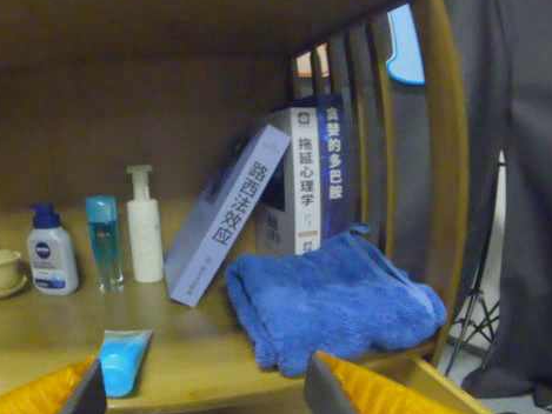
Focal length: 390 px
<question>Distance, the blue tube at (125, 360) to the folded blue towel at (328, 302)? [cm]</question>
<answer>They're about 17.8 centimetres apart.</answer>
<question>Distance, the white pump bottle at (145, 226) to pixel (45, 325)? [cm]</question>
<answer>They're about 20.6 centimetres apart.</answer>
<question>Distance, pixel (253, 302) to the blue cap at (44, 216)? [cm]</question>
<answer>They're about 30.3 centimetres apart.</answer>
